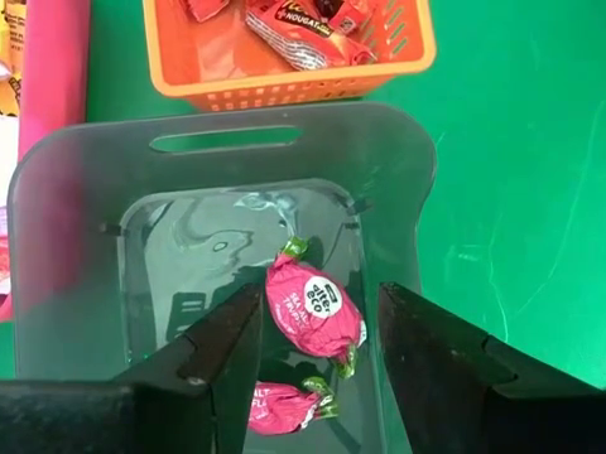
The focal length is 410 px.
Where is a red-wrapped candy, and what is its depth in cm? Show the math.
Pixel: (313, 310)
Edge pixels: (274, 262), (354, 363)
Apparent size = √((354 - 274)² + (363 - 262)²) = 129 px
Actual size ≈ 5.9 cm
Distance = focal length × actual size / apparent size = 410 × 5.9 / 129 = 18.8 cm
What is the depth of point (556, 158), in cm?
22.2
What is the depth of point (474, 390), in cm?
6.1
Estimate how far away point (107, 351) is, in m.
0.19
